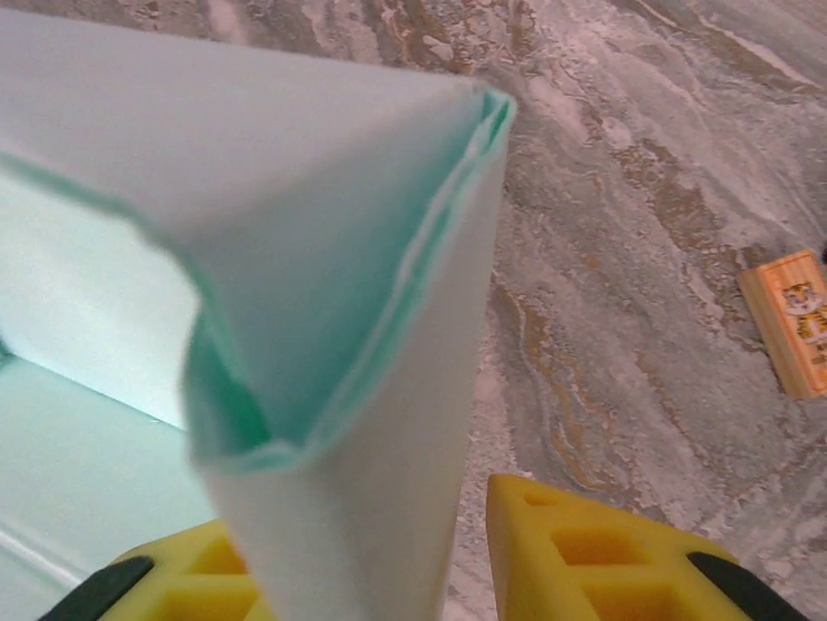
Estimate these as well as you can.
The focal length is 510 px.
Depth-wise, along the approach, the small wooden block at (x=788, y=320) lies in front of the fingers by 12.4 cm.
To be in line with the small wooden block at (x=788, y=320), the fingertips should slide 16.1 cm right.
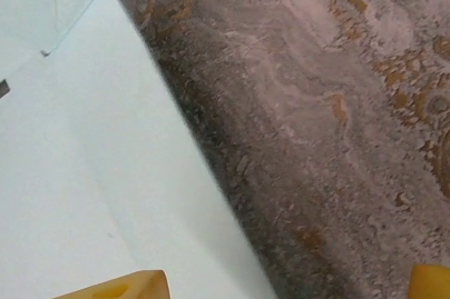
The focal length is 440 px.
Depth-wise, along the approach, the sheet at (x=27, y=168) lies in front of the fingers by 6.0 cm.
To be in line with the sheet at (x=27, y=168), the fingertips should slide 9.0 cm left.
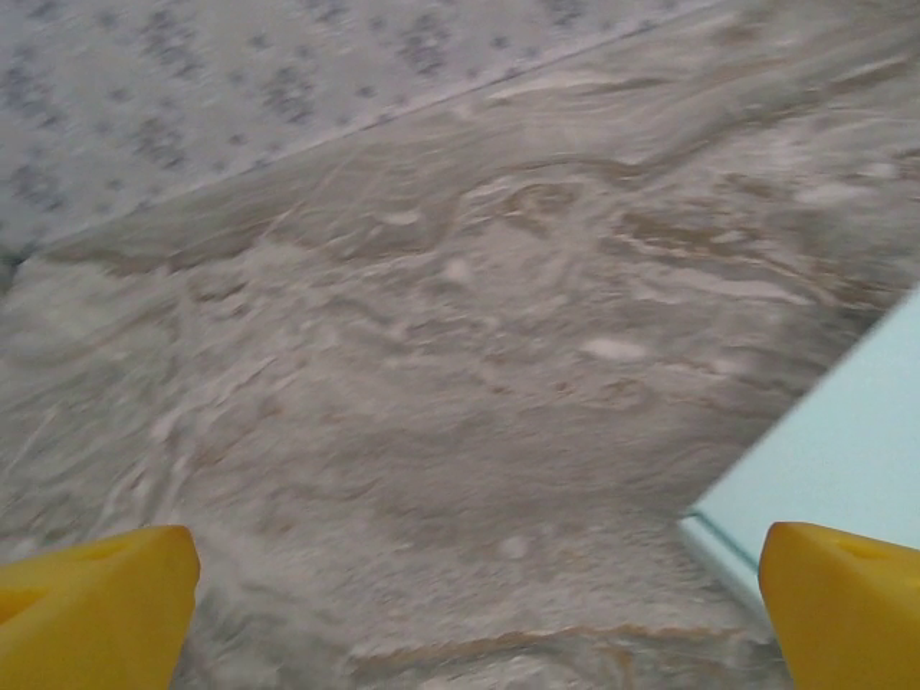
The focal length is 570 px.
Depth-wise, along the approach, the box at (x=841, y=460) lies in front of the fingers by 10.3 cm.
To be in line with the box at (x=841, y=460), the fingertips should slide 13.8 cm right.
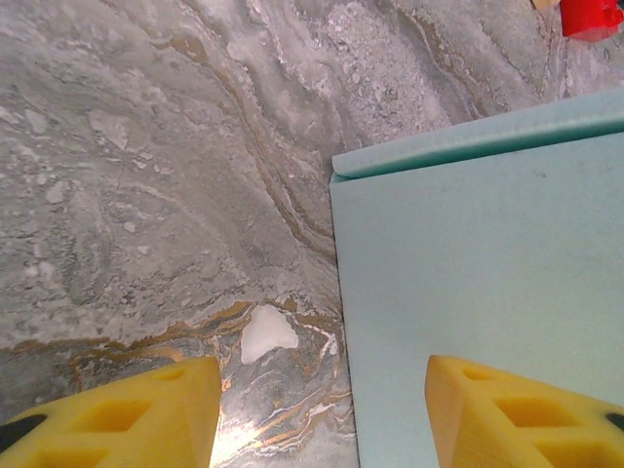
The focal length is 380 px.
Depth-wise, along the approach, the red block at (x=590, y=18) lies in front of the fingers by 23.4 cm.
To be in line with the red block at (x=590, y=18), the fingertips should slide 18.5 cm right.
